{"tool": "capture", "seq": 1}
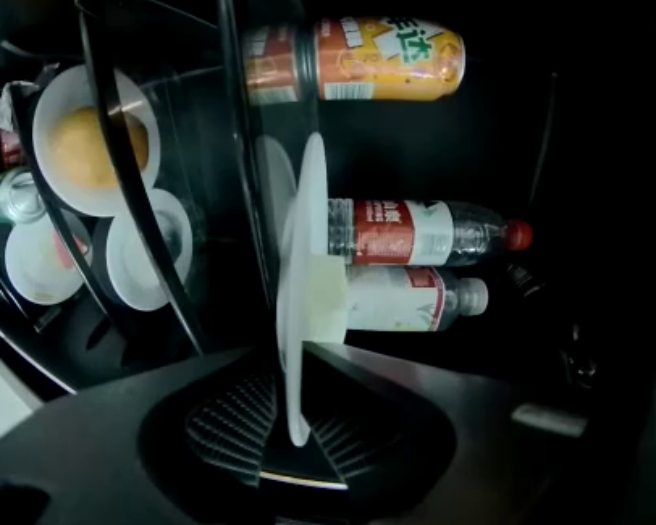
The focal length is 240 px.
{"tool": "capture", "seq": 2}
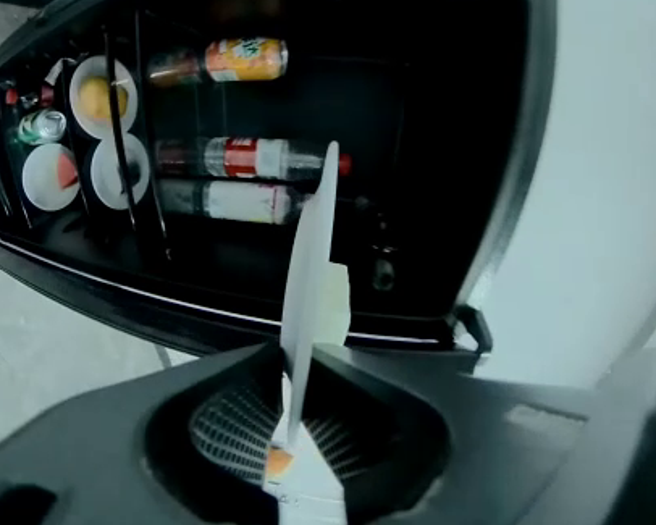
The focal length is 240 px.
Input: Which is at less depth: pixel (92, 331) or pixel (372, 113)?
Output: Pixel (372, 113).
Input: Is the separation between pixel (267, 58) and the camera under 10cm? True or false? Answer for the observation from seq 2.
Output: False.
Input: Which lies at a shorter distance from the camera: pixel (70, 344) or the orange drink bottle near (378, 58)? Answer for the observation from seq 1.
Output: The orange drink bottle near (378, 58).
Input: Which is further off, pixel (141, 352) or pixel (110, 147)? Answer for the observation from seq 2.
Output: Pixel (141, 352).
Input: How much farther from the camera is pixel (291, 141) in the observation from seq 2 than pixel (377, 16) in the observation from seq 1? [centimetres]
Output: 21.7cm.
